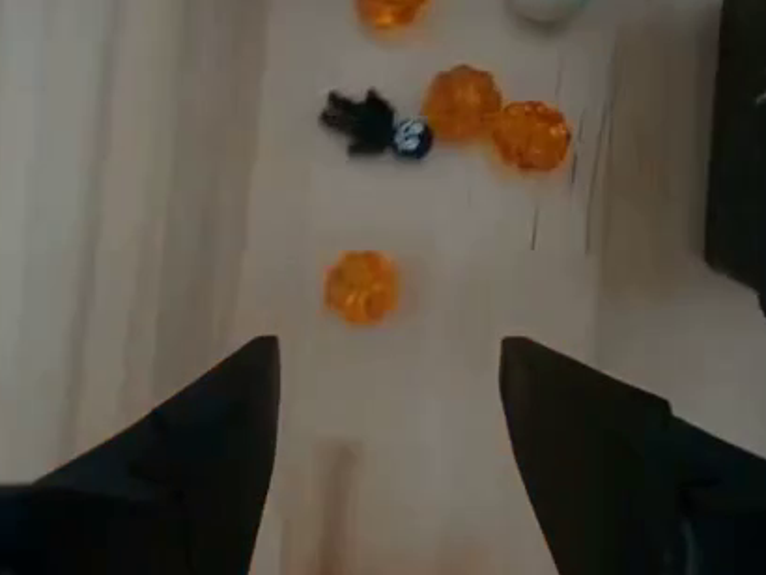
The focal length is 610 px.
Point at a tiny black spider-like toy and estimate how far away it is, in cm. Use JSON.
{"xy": [365, 118], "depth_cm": 18.3}
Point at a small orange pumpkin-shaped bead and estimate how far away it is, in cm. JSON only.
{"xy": [365, 275], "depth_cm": 18.2}
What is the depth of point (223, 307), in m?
0.19
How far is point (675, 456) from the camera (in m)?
0.06
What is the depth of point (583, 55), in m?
0.19
